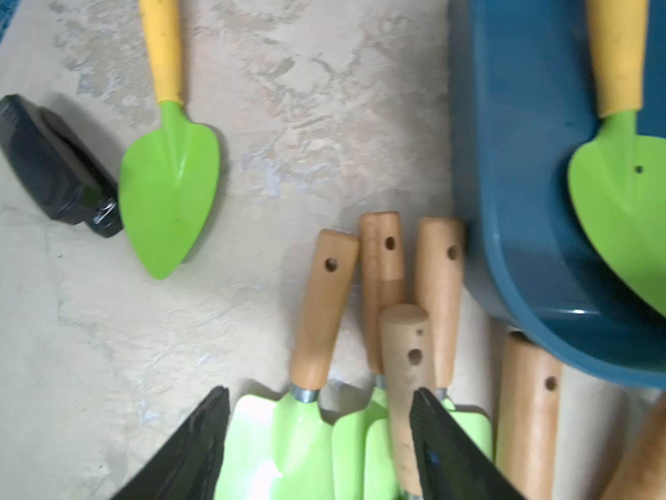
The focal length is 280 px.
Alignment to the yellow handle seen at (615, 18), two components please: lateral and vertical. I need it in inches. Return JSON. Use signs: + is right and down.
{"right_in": 6.2, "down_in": -4.8}
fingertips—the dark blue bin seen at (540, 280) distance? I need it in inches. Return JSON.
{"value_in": 5.7}
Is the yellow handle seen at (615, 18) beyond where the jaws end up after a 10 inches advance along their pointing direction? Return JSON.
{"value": false}
